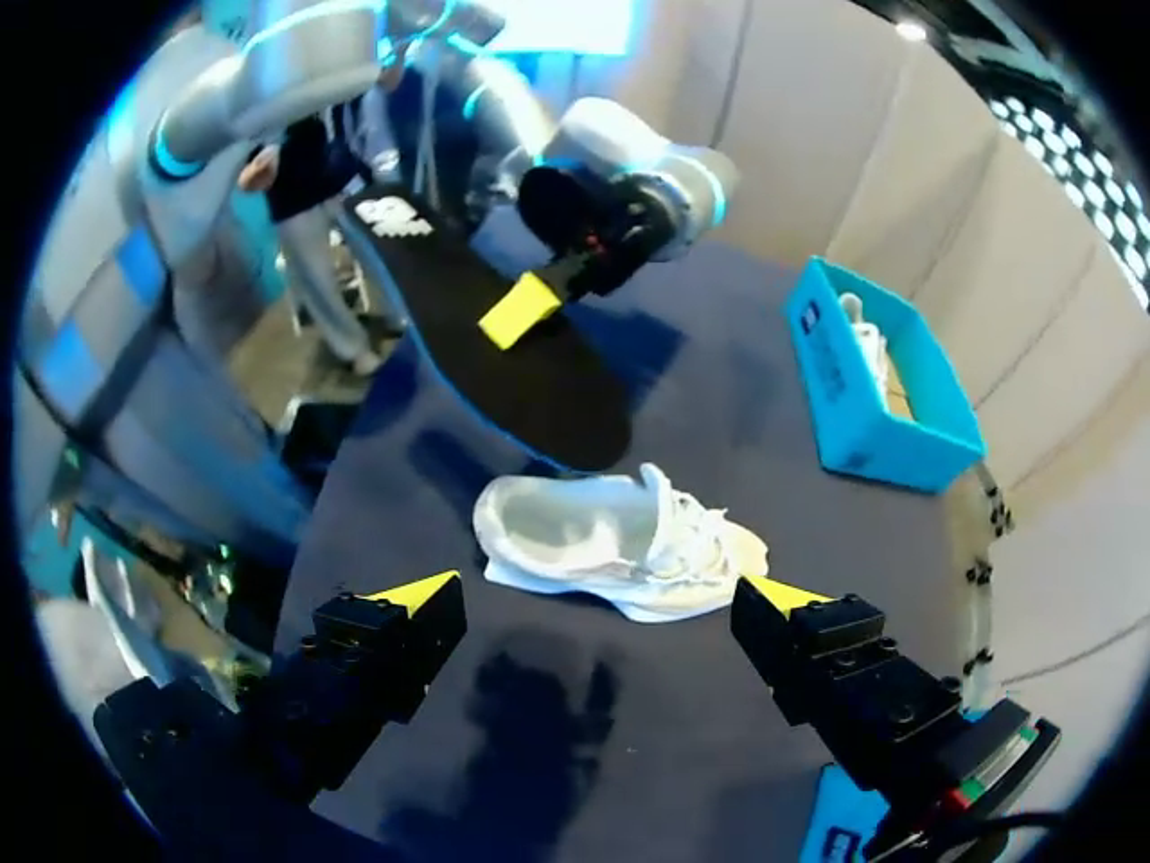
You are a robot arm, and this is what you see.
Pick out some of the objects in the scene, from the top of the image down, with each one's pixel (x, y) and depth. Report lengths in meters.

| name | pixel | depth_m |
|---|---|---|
| white sneaker | [367, 364] | 1.369 |
| black skateboard deck | [550, 392] | 0.208 |
| blue shoe box | [854, 434] | 0.415 |
| white sneaker | [622, 549] | 0.371 |

